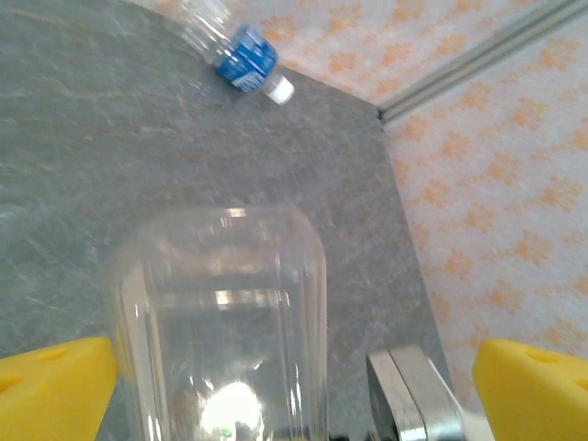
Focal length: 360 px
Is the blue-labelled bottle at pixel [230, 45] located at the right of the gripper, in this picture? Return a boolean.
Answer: false
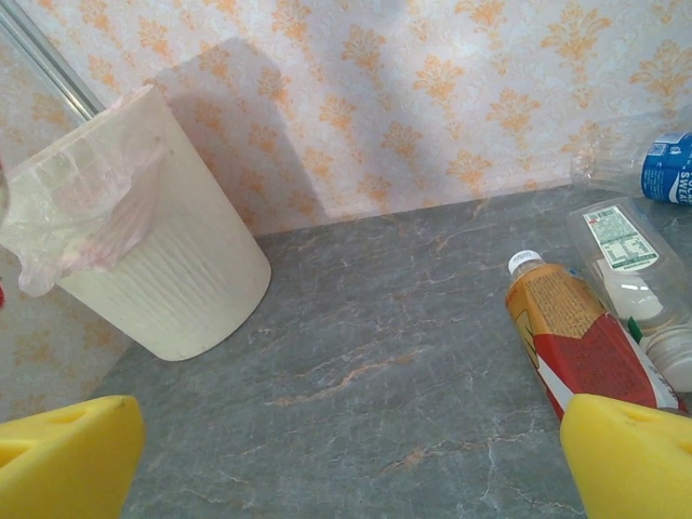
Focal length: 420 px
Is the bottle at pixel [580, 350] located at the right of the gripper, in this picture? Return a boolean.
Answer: true
